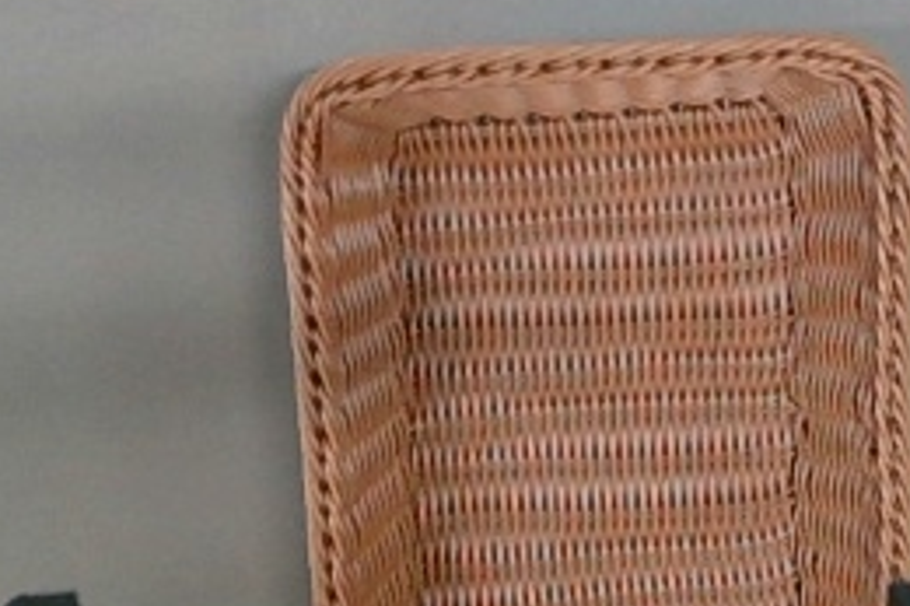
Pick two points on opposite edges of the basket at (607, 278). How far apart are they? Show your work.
Actual size ≈ 23.9 cm
Edge pixels: (307, 465), (908, 436)
Apparent size = sqrt((908 - 307)^2 + (465 - 436)^2) = 602 px
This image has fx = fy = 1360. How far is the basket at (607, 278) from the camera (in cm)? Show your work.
Distance from the camera = focal length * actual size / apparent size = 1360 * 23.9 / 602 = 54.0 cm
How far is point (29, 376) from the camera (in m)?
0.591
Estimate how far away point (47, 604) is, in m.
0.145
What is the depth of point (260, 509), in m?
0.602
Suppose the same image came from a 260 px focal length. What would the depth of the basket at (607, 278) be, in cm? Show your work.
Distance from the camera = focal length * actual size / apparent size = 260 * 23.9 / 602 = 10.3 cm
